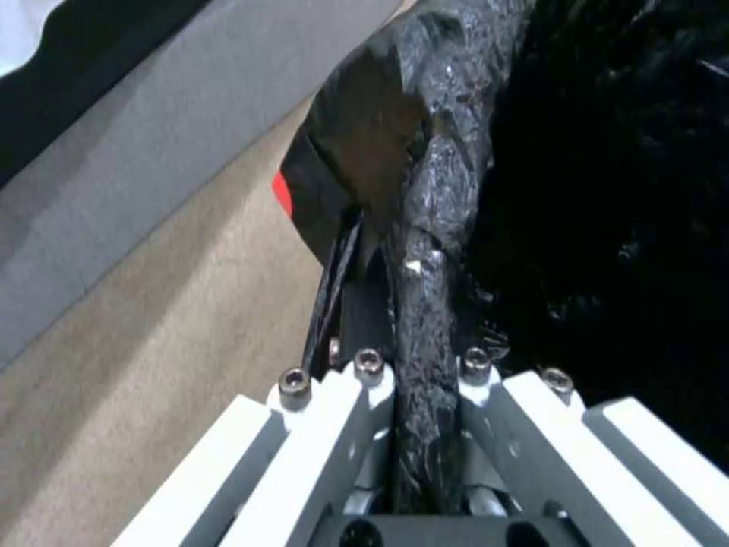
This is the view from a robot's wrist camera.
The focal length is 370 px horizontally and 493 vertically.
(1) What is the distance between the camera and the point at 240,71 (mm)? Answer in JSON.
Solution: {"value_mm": 511}
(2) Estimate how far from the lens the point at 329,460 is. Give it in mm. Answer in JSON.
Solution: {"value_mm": 70}
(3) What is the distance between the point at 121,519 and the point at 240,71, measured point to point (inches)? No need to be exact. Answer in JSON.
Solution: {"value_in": 17}
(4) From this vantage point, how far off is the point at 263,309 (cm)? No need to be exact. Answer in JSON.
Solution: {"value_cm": 48}
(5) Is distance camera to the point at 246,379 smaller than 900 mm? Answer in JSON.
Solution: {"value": true}
